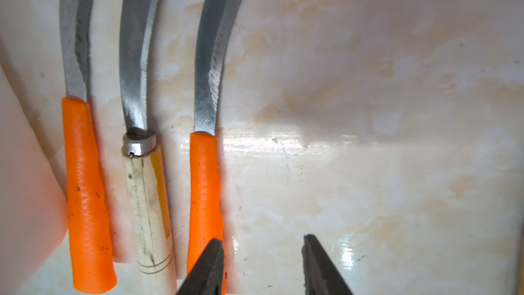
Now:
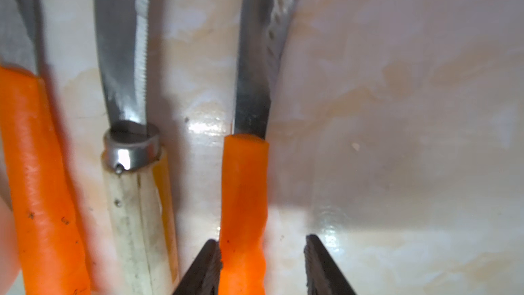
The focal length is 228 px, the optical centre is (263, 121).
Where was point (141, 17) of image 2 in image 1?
[143, 71]
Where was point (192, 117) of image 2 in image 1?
[175, 125]
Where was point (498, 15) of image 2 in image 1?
[336, 62]
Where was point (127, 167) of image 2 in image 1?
[136, 154]
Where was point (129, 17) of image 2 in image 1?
[137, 71]
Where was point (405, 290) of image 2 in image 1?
[331, 250]
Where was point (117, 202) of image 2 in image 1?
[130, 176]
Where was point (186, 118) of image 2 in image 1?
[172, 126]
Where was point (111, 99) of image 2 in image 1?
[127, 115]
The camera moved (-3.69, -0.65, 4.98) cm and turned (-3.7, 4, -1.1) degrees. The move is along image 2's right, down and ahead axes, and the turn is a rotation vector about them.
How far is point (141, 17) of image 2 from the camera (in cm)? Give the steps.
Match in image 1: (143, 71)
Lens distortion: small, but non-square pixels can throw off triangulation
Depth by eye ≈ 6.9 cm
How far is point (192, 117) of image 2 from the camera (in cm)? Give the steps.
Match in image 1: (175, 125)
Lens distortion: small
Without the rotation = (175, 125) rotated by (3.7, -4, 1.1) degrees = (156, 108)
Parallax in x = 156 - 192 = -36 px
Pixels from centre = 156 - 263 = -107 px
Depth = (focal length * move right - pixels from centre * move ahead) / parallax = (228 * (-3.69) - (-107) * 4.98) / (-36) = (-841.32 - (-532.86)) / (-36) = -308.46 / (-36) = 8.6 cm
